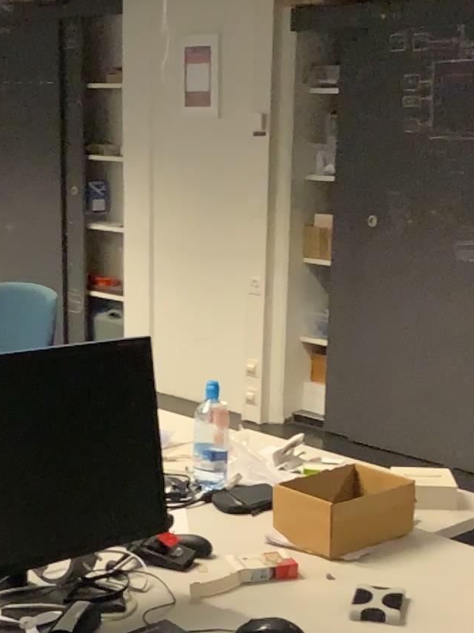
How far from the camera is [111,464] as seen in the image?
198cm

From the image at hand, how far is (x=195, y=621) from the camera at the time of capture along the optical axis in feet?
6.19

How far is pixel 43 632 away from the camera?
180cm

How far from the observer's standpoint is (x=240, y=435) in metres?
2.75

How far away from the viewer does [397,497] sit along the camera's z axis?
7.57ft

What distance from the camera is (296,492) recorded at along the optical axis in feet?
7.53
